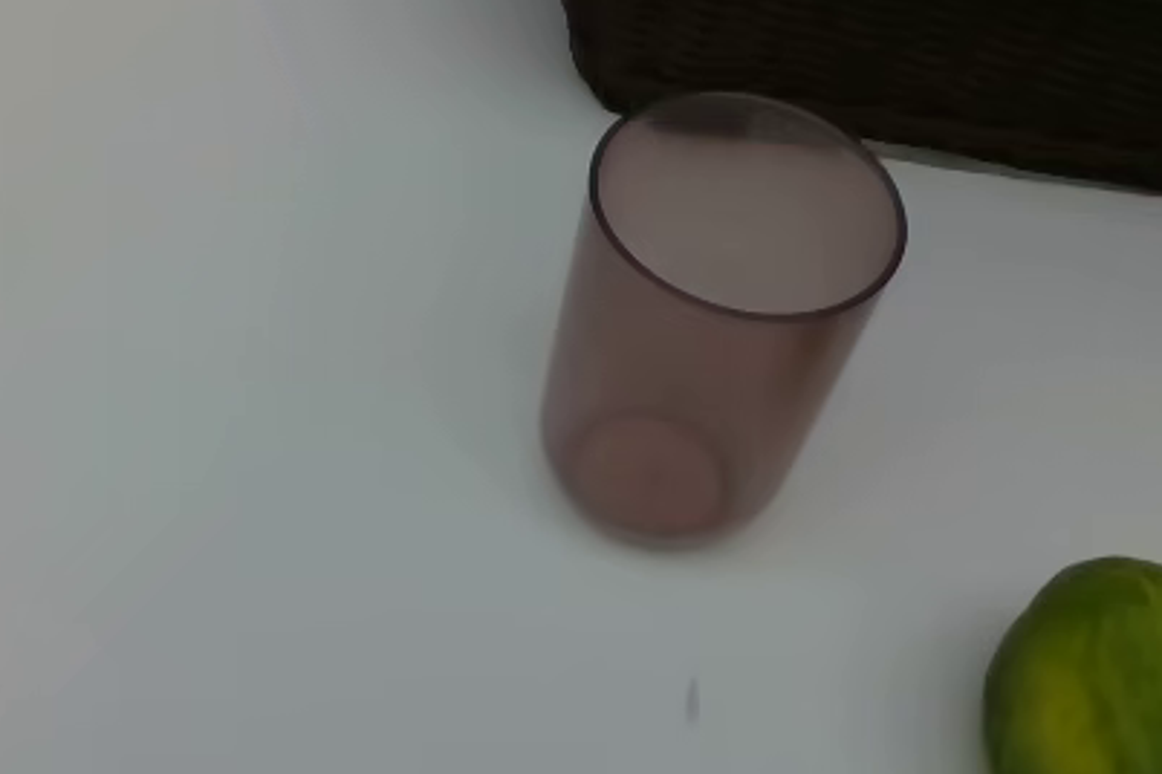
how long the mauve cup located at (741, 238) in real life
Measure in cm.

10.7cm

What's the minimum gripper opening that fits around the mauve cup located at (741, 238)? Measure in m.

0.061m

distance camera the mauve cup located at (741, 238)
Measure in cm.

40.5cm

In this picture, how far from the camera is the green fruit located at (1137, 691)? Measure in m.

0.362m

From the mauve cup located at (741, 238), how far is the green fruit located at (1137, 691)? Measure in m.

0.131m

